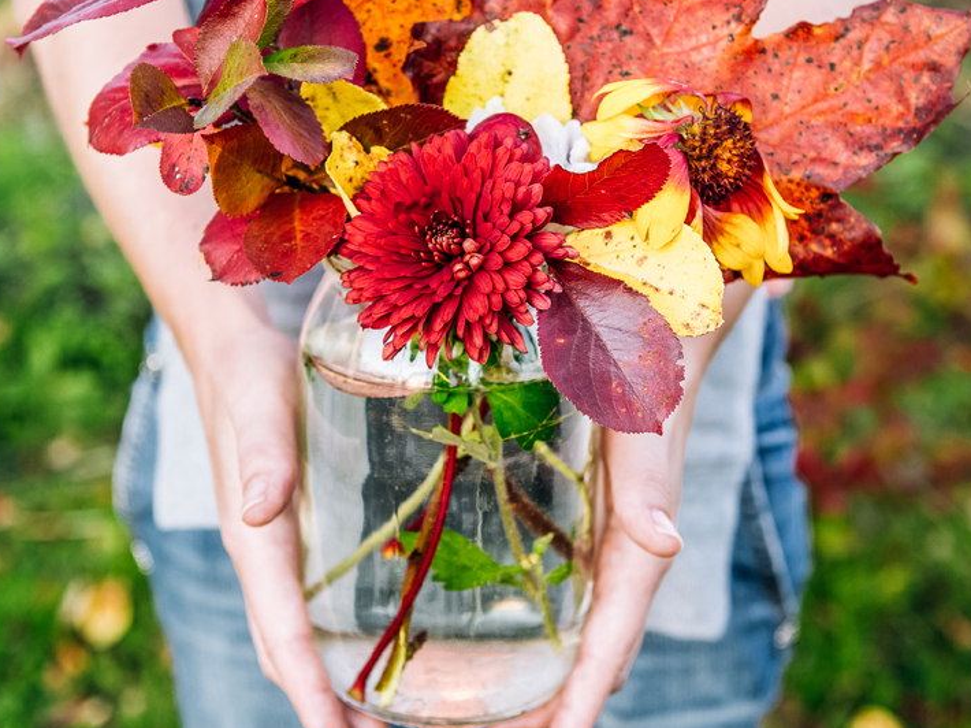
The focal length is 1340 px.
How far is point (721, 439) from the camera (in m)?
0.613
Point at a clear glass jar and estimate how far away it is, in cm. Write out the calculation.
Pixel: (482, 537)
Opposite edges: (335, 274), (488, 721)
Size in the image = √((488 − 335)² + (721 − 274)²) = 472 px
Physical size ≈ 16.7 cm
Depth = focal length × physical size ÷ size in the image = 1340 × 16.7 ÷ 472 = 47.4 cm
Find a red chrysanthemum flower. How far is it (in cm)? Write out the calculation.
Pixel: (454, 241)
Opposite edges: (390, 356), (521, 122)
Size in the image = √((521 − 390)² + (356 − 122)²) = 268 px
Physical size ≈ 7.5 cm
Depth = focal length × physical size ÷ size in the image = 1340 × 7.5 ÷ 268 = 37.5 cm
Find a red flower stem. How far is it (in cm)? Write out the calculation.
Pixel: (417, 574)
Opposite edges: (360, 701), (456, 452)
Size in the image = √((456 − 360)² + (701 − 452)²) = 267 px
Physical size ≈ 8.9 cm
Depth = focal length × physical size ÷ size in the image = 1340 × 8.9 ÷ 267 = 44.7 cm
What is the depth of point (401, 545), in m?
0.469
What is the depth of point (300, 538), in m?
0.513
